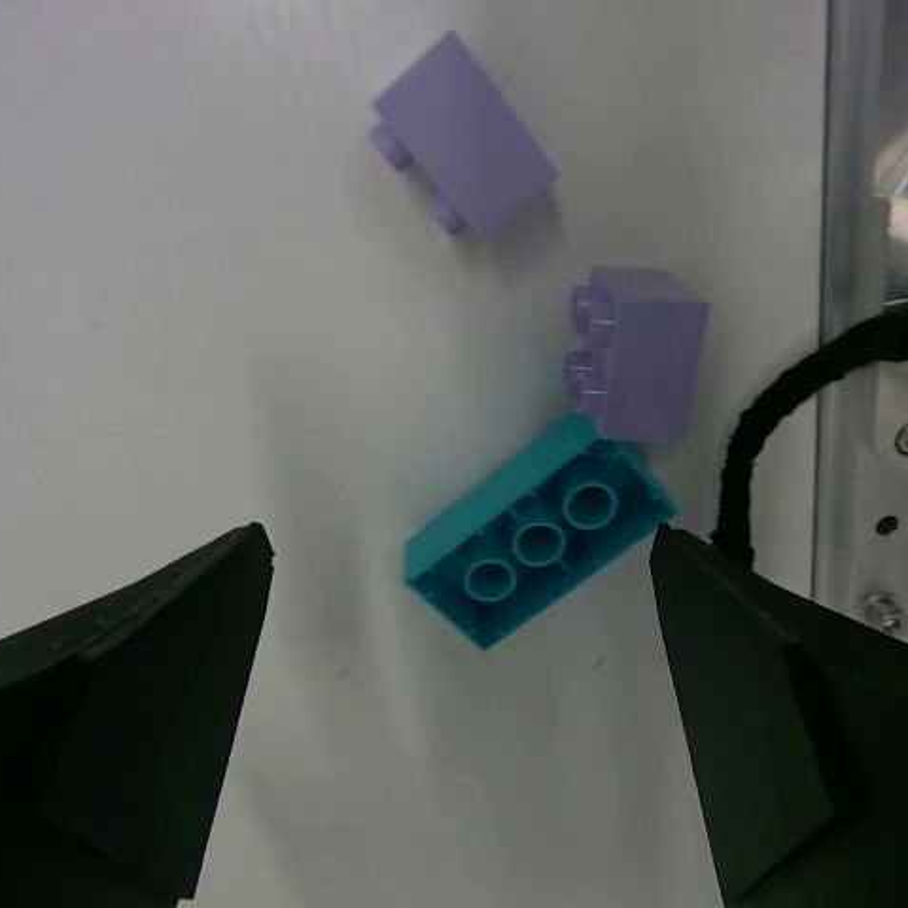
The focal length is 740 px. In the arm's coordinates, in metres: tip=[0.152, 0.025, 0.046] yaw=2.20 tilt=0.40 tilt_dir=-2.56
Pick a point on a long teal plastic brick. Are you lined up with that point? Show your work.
Long teal plastic brick: pixel (568, 506)
Spot straight below the gripper: (462, 440)
Error right in the image: about 0.026 m
Error up in the image: about -0.009 m
Image right, in the arm's axes = (cos(yaw), sin(yaw)) = (cos(2.20), sin(2.20)) = (-0.589, 0.808)
Image up, in the arm's axes = (-sin(yaw), cos(yaw)) = (-0.808, -0.589)
Move = error right * image right + error up * image up = 0.026 * (-0.589, 0.808) + (-0.009) * (-0.808, -0.589) = (-0.008, 0.026) m
Goal = tip + move = (0.152, 0.025) + (-0.008, 0.026) = (0.144, 0.051) m
Length of the move = sqrt((-0.008)^2 + 0.026^2) = 0.027 m
Lined up (within 0.02 m)? 0.027 >= 0.02, so no
